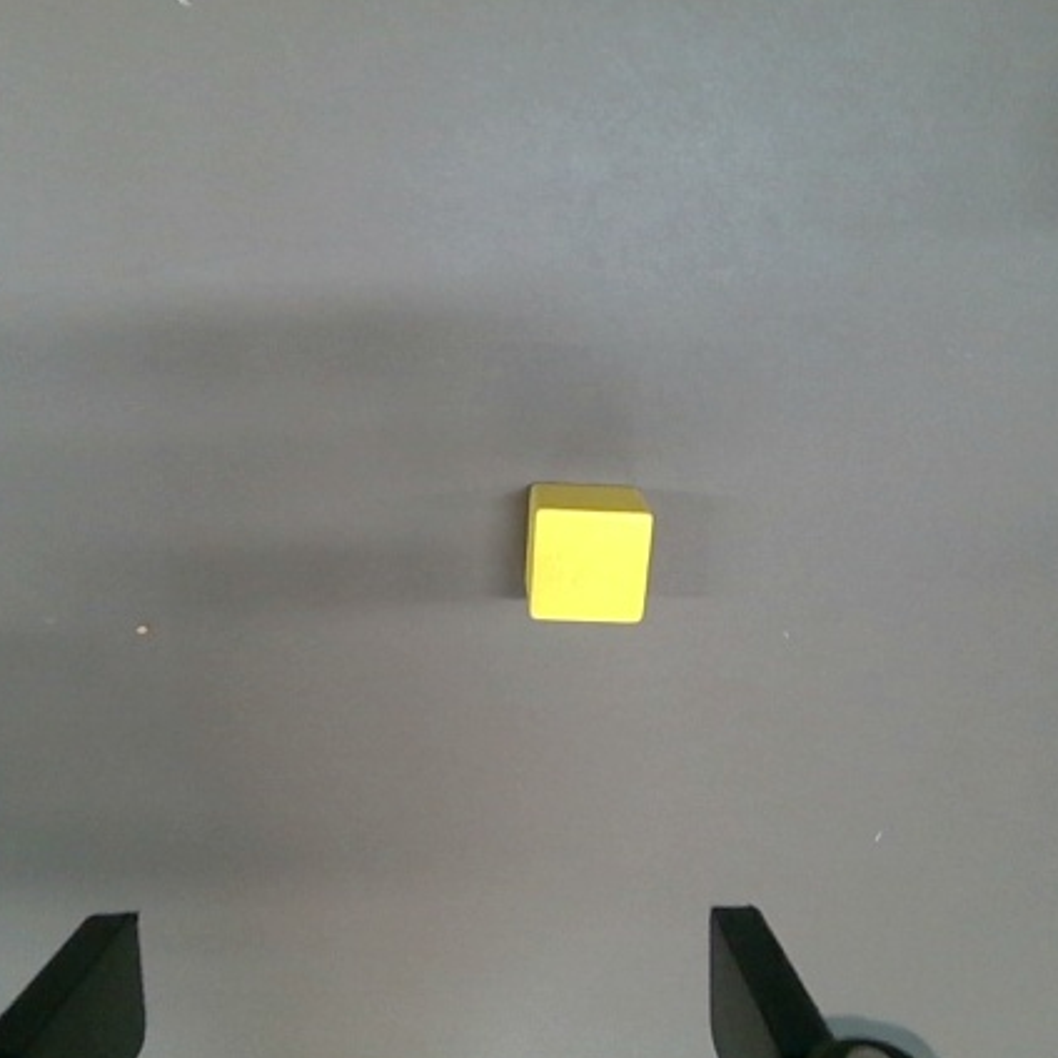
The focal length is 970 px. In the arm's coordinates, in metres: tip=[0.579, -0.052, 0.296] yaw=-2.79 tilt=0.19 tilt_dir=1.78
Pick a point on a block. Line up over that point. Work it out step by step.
Block: pixel (590, 552)
Spot straight below the gripper: (476, 505)
Error right in the image ~ 0.049 m
Error up in the image ~ -0.012 m
Image right, in the arm's axes = (cos(yaw), sin(yaw)) = (cos(-2.79), sin(-2.79)) = (-0.939, -0.344)
Image up, in the arm's axes = (-sin(yaw), cos(yaw)) = (0.344, -0.939)
Move = error right * image right + error up * image up = 0.049 * (-0.939, -0.344) + (-0.012) * (0.344, -0.939) = (-0.050, -0.006) m
Goal = tip + move = (0.579, -0.052) + (-0.050, -0.006) = (0.529, -0.058) m
Distance to move = sqrt((-0.050)**2 + (-0.006)**2) = 0.050 m
Lined up before the move (within 0.02 m)? 0.050 >= 0.02, so no
